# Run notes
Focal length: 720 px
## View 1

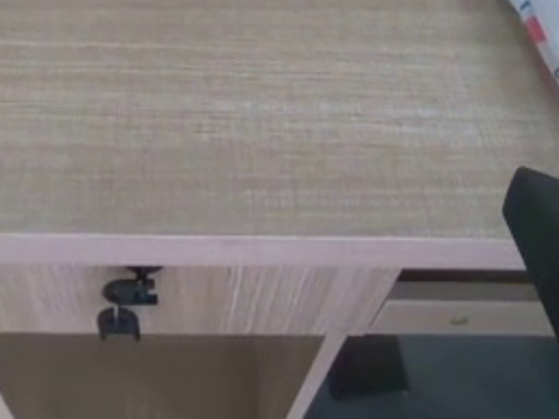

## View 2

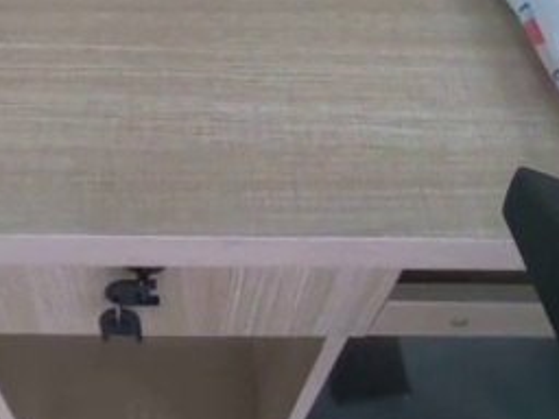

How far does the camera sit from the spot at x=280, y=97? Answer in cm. 39.6
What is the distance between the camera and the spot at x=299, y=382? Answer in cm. 62.0
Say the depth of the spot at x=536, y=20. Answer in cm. 42.5
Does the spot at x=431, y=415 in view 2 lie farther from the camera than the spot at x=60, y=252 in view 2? Yes.
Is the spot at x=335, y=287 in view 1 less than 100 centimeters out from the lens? Yes.
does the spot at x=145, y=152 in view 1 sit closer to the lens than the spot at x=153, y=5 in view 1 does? Yes.
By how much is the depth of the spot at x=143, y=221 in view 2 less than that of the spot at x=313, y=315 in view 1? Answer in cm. 11.7
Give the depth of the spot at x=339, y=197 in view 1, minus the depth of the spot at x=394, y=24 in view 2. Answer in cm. -8.4
